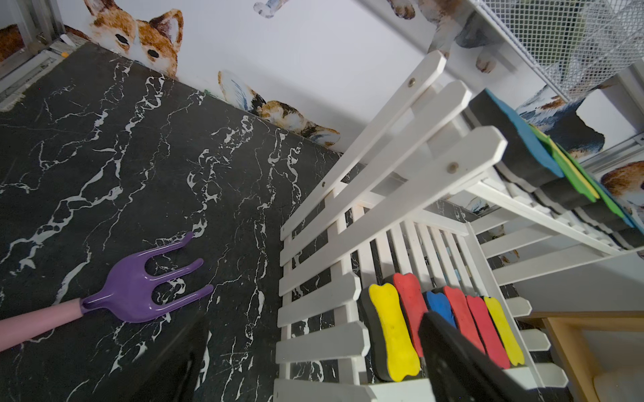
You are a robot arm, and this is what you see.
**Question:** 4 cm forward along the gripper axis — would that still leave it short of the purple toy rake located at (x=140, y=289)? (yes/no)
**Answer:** yes

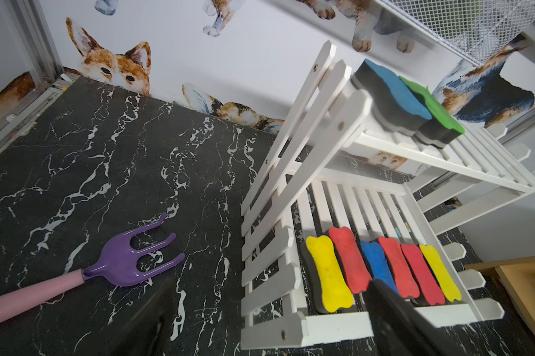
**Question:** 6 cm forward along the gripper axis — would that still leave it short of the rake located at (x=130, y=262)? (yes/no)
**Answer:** yes

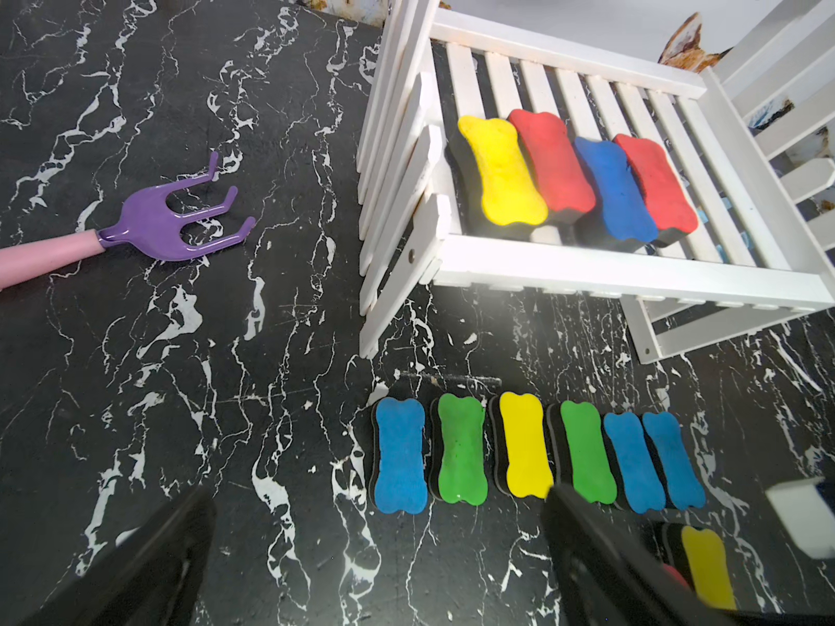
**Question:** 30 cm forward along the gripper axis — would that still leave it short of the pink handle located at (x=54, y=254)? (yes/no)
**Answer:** no

